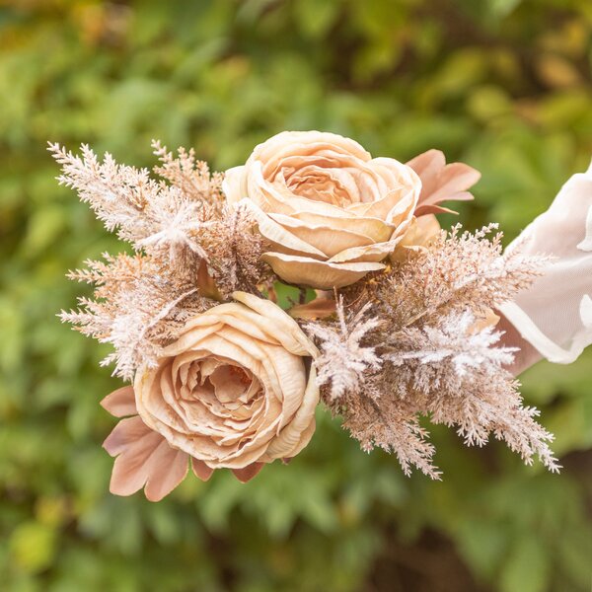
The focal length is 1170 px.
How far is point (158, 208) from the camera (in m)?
0.565
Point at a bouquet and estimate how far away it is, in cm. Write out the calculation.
Position in the image: (334, 325)
Edges: (70, 277), (500, 333)
Span in pixels = sqrt((500 - 70)**2 + (333 - 277)**2) = 434 px
Physical span ~ 21.7 cm
Distance from the camera = focal length * physical span / span in pixels = 1170 * 21.7 / 434 = 58.5 cm
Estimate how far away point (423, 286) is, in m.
0.589
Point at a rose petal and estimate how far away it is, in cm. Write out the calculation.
Position in the image: (318, 270)
Edges: (261, 259), (383, 268)
Span in pixels = sqrt((383 - 261)**2 + (268 - 259)**2) = 122 px
Physical span ~ 6.1 cm
Distance from the camera = focal length * physical span / span in pixels = 1170 * 6.1 / 122 = 58.5 cm
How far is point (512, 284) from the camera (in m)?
0.574
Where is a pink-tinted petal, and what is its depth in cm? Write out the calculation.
Position in the image: (143, 461)
Edges: (111, 431), (174, 487)
Span in pixels = sqrt((174 - 111)**2 + (487 - 431)**2) = 84 px
Physical span ~ 4.4 cm
Distance from the camera = focal length * physical span / span in pixels = 1170 * 4.4 / 84 = 61.3 cm
